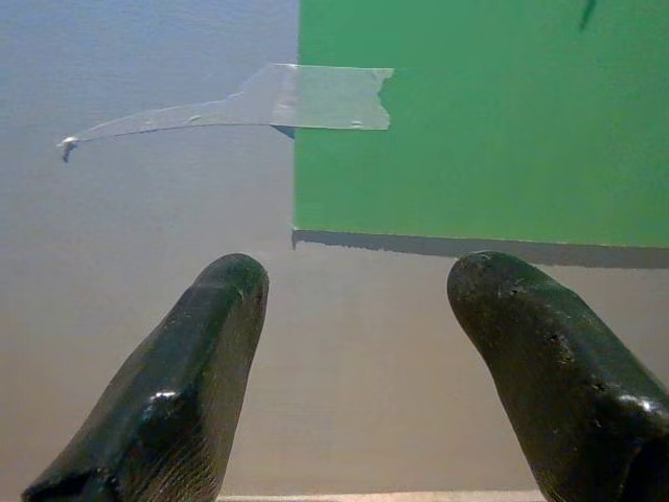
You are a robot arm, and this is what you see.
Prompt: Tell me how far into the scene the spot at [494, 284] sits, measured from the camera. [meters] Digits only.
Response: 0.083

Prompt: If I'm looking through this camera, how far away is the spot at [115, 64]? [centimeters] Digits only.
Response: 28.8

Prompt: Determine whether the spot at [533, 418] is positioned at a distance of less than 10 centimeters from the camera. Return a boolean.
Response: true

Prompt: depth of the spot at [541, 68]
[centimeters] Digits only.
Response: 29.5

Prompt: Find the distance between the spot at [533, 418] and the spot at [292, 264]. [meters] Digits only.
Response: 0.326

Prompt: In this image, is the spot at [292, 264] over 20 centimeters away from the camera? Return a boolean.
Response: true

